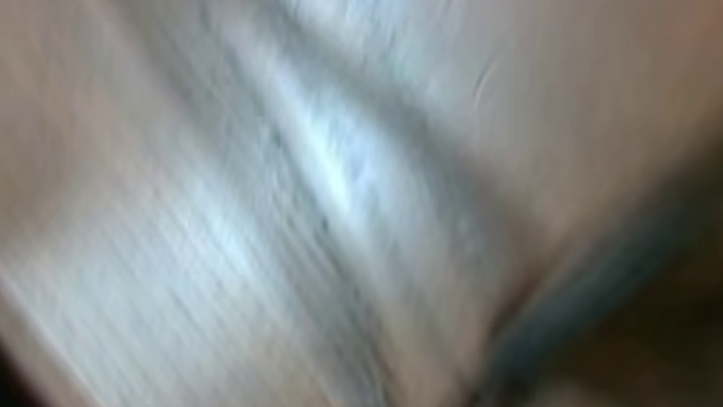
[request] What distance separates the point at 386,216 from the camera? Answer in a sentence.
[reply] Looking through the camera, the point at 386,216 is about 10.9 cm away.
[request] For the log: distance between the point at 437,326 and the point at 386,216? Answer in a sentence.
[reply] The distance of the point at 437,326 from the point at 386,216 is about 2.2 cm.
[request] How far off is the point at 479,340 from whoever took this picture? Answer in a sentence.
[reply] From the look of it, the point at 479,340 is 10.8 cm from the camera.
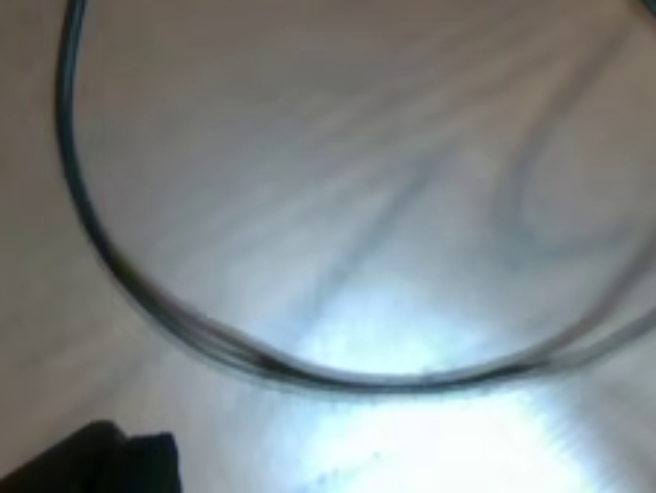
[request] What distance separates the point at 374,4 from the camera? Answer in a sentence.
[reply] Looking through the camera, the point at 374,4 is about 31.3 cm away.
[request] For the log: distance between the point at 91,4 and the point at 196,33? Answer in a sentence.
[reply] The distance of the point at 91,4 from the point at 196,33 is about 3.2 cm.
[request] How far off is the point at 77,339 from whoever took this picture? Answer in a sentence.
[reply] From the look of it, the point at 77,339 is 32.5 cm from the camera.
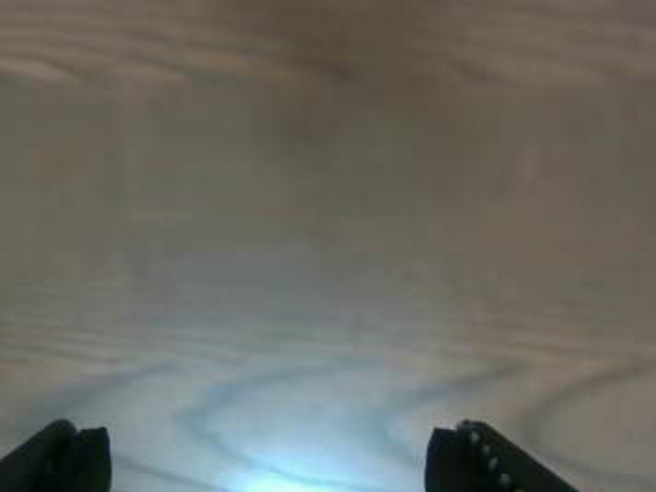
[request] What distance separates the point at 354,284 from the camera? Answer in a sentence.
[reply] Looking through the camera, the point at 354,284 is about 37.9 cm away.
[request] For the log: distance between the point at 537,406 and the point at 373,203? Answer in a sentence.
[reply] The distance of the point at 537,406 from the point at 373,203 is about 16.2 cm.
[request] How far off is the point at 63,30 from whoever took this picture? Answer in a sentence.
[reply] From the look of it, the point at 63,30 is 37.2 cm from the camera.
